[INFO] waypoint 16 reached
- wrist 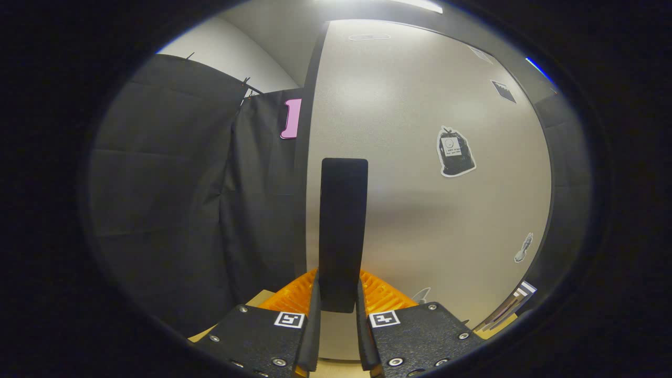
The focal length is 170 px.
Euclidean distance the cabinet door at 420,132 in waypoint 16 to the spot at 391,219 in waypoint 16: 8.8cm
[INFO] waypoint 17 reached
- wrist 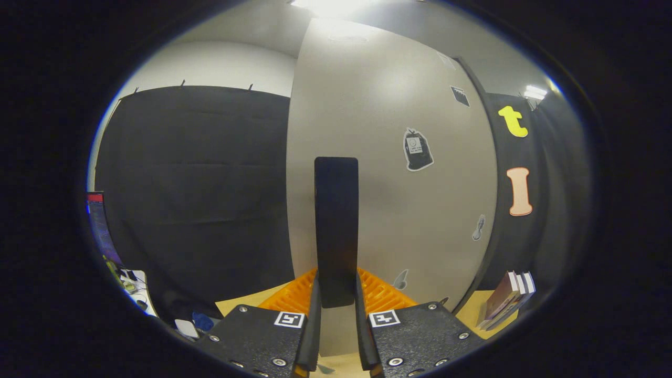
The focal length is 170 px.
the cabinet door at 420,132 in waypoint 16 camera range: 12.5cm
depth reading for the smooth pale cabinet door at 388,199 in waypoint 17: 15.3cm
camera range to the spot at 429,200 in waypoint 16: 12.7cm
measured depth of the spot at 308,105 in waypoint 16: 13.8cm
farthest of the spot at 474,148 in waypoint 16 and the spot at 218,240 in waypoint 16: the spot at 218,240 in waypoint 16
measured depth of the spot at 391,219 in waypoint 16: 13.3cm
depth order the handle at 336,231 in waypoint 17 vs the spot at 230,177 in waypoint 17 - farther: the spot at 230,177 in waypoint 17
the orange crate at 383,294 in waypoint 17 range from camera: 9.6cm
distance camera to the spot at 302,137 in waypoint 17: 14.0cm
